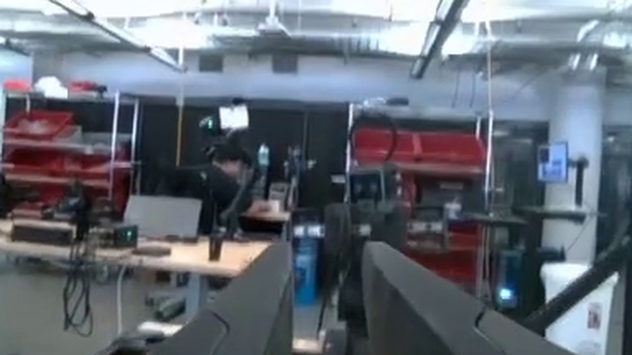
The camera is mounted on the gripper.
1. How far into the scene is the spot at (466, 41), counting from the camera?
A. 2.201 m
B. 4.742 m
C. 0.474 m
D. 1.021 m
B
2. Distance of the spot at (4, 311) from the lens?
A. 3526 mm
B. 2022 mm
A
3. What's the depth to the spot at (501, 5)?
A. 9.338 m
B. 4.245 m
B
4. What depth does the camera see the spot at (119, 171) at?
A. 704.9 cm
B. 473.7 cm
B
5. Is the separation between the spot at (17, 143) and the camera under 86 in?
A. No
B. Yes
A
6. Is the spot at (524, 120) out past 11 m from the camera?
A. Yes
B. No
B
